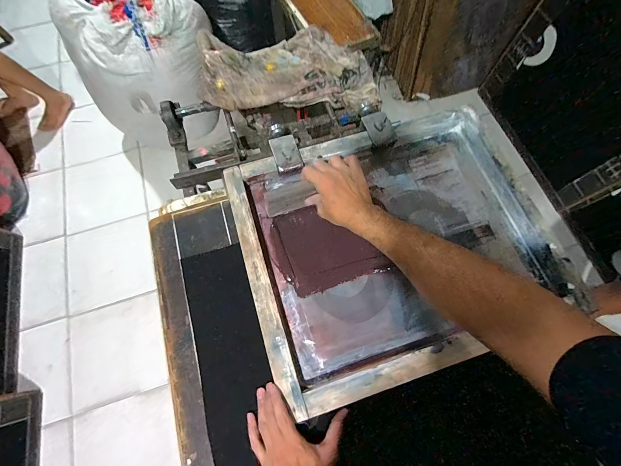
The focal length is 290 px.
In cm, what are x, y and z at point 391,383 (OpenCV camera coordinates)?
(12.8, 23.9, 45.4)

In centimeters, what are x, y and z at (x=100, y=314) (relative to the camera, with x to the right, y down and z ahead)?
(-93.4, 36.1, 127.3)

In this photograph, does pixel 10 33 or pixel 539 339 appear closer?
pixel 539 339

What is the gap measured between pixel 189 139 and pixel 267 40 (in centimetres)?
59.4

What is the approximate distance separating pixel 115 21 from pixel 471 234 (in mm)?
1283

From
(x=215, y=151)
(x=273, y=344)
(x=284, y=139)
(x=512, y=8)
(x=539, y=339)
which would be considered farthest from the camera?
(x=512, y=8)

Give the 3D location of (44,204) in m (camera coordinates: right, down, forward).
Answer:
(-1.371, -0.148, 1.479)

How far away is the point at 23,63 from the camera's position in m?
1.890

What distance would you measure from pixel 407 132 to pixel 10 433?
1.696 m

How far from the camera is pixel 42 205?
4.833ft

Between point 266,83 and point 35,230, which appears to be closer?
point 266,83

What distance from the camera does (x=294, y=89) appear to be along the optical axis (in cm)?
64.5

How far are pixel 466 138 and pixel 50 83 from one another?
2.234 metres

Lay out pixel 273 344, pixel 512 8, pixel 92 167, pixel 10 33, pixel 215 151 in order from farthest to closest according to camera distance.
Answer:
1. pixel 10 33
2. pixel 92 167
3. pixel 512 8
4. pixel 215 151
5. pixel 273 344

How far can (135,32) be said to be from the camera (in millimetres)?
983

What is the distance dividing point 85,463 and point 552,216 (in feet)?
7.137

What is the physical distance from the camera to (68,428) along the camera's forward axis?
3.731ft

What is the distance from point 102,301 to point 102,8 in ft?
3.745

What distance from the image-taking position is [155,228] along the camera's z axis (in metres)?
0.575

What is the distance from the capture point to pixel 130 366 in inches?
48.66

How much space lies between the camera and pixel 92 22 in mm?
962

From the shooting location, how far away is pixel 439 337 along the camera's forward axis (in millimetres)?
488
